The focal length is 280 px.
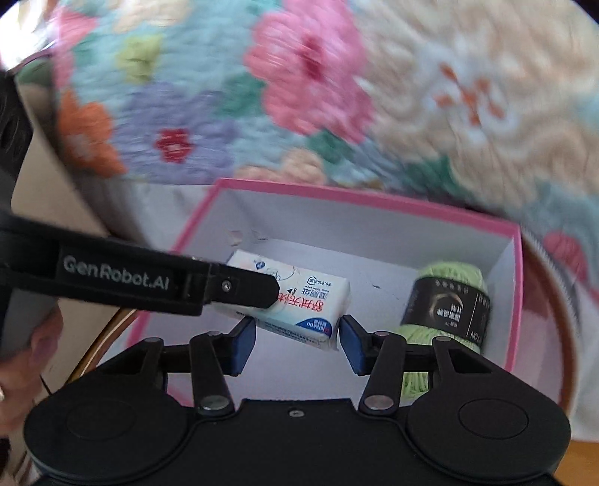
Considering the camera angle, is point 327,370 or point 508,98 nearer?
point 508,98

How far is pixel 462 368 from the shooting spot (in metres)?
0.07

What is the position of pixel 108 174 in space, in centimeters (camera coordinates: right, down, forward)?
(-26.8, -11.8, 31.2)

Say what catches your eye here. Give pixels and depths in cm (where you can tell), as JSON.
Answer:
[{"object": "green yarn ball", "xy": [446, 298], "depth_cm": 18.6}, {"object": "beige board", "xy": [45, 187]}]

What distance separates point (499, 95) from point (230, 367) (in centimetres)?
16.3

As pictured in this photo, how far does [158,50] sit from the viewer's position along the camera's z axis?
0.19m

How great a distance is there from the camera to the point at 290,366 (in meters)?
0.25

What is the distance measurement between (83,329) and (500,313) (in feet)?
1.61

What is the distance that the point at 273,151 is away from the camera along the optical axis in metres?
0.27

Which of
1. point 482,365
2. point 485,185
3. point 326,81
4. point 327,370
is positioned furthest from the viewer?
point 327,370

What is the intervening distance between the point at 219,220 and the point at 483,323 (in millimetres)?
265

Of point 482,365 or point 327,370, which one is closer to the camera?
point 482,365

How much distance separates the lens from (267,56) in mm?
204

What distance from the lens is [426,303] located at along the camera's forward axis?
0.636ft

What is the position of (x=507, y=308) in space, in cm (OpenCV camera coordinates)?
(14.7, 3.5, 15.3)

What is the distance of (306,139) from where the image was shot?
24.5 cm

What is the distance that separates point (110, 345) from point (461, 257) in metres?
0.45

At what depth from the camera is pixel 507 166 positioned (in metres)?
0.12
